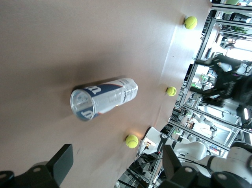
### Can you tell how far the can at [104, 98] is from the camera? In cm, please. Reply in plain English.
The can at [104, 98] appears at a camera distance of 36.3 centimeters.

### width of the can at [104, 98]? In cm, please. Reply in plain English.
Width-wise, the can at [104, 98] comes in at 7.1 centimeters.

